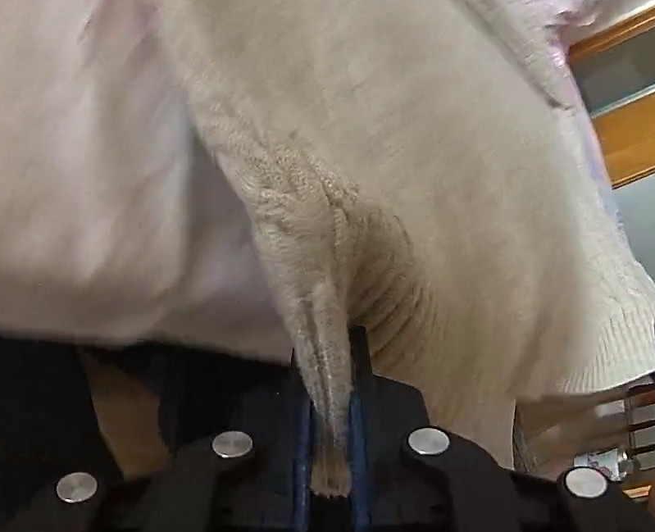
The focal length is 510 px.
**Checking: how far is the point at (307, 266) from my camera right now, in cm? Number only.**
9.5

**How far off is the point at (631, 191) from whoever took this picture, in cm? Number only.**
174.5

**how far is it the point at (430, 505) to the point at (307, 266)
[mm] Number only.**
49

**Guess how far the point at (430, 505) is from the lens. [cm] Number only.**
7.1

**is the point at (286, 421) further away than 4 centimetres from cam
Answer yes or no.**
yes

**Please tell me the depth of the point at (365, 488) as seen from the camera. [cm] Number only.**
7.4

